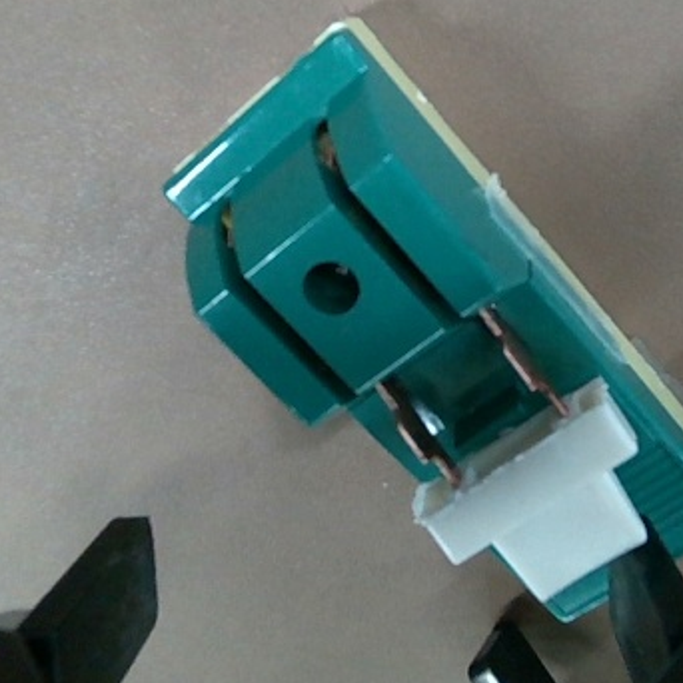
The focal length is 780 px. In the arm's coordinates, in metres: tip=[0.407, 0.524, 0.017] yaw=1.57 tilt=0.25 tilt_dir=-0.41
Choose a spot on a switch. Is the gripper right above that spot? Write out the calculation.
Switch: pixel (448, 364)
Spot straight below the gripper: (391, 480)
Error right in the picture ≈ 0.015 m
Error up in the picture ≈ 0.050 m
Picture right, in the arm's axes = (cos(yaw), sin(yaw)) = (cos(1.57), sin(1.57)) = (0.001, 1.000)
Picture up, in the arm's axes = (-sin(yaw), cos(yaw)) = (-1.000, 0.001)
Move = error right · picture right + error up · picture up = 0.015 · (0.001, 1.000) + 0.050 · (-1.000, 0.001) = (-0.050, 0.015) m
Goal = tip + move = (0.407, 0.524) + (-0.050, 0.015) = (0.357, 0.539) m
Length of the move = √((-0.050)² + 0.015²) = 0.052 m
Lined up (within 0.02 m)? 0.052 ≥ 0.02, so no
